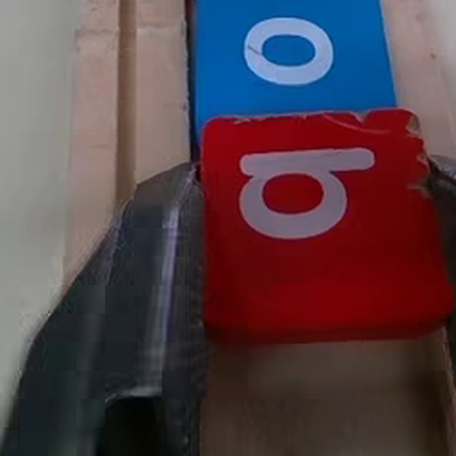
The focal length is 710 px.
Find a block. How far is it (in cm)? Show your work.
Position in the image: (321, 221)
Edges: (207, 232), (434, 222)
Apparent span = sqrt((434 - 207)^2 + (232 - 222)^2) = 227 px
True span: about 2.9 cm
Distance = focal length * true span / apparent span = 710 * 2.9 / 227 = 9.1 cm
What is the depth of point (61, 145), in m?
0.112
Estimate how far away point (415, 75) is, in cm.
11.6
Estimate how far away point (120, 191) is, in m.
0.105
